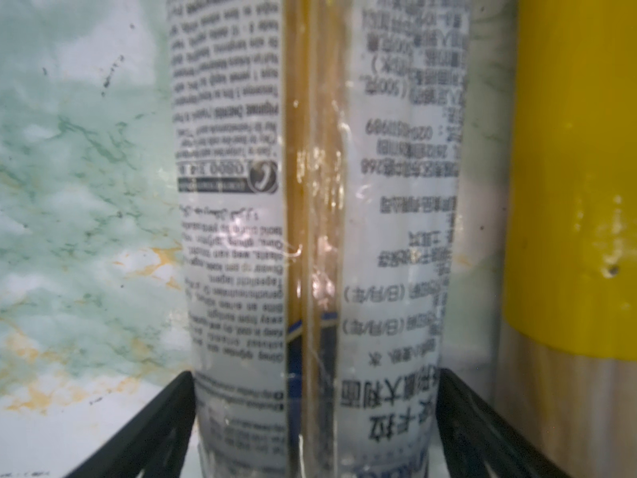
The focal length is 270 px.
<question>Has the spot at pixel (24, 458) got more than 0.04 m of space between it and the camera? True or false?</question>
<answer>true</answer>
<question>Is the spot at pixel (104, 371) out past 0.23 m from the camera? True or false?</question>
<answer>false</answer>
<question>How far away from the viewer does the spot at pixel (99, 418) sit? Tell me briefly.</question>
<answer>About 0.107 m from the camera.</answer>
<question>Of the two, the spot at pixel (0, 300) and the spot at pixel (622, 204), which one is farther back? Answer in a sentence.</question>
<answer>The spot at pixel (0, 300) is farther.</answer>
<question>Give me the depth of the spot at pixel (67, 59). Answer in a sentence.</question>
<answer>Its depth is about 0.090 m.</answer>
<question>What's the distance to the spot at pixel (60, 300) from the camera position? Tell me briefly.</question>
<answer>About 0.101 m.</answer>
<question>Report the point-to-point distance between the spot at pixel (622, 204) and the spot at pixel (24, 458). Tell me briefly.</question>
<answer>Roughly 0.223 m.</answer>
